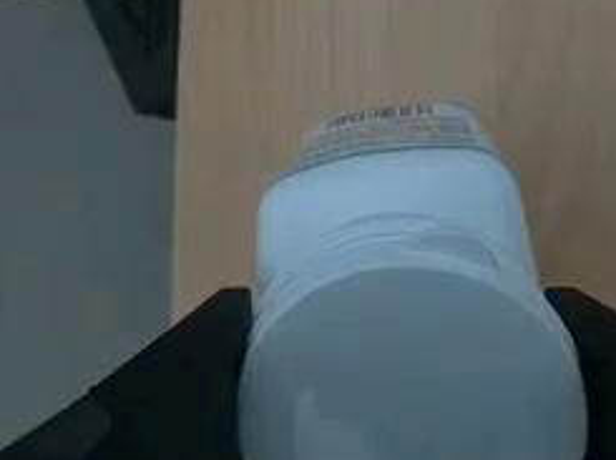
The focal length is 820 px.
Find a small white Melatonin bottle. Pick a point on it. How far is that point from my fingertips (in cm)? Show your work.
Where the fingertips would meet: at (401, 331), depth ≈ 11.0 cm
Small white Melatonin bottle: at (411, 395), depth ≈ 8.3 cm
Ahead = object depth - fingertip depth = 8.3 - 11.0 = -2.7 cm
Right of the fingertips ≈ -0.1 cm
Down from the fingertips ≈ 0.2 cm
Total distance = √(ahead² + right² + down²) = √((-2.7)² + (-0.1)² + 0.2²) = 2.7 cm
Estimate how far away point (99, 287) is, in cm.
137.8
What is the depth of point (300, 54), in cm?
19.7
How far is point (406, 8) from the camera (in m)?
0.190
